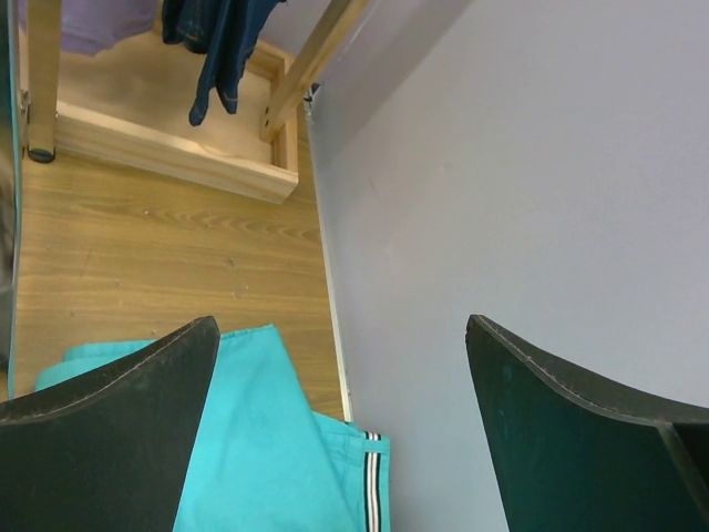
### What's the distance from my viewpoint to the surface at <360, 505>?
Depth: 436 millimeters.

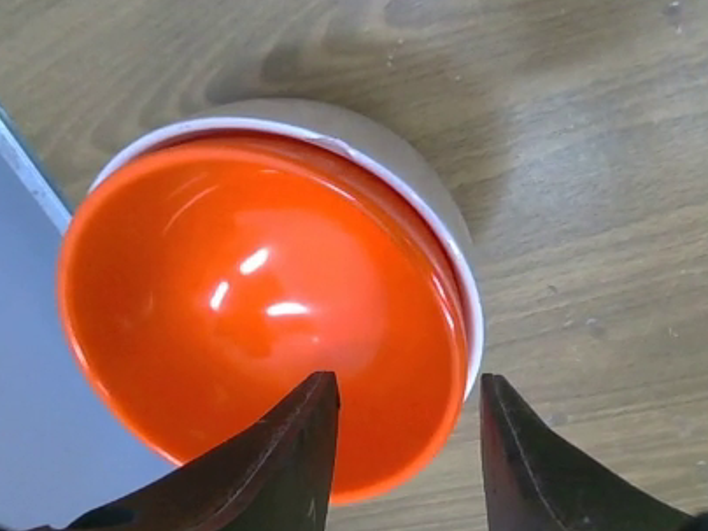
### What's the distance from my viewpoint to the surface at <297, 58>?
Depth: 220 millimeters.

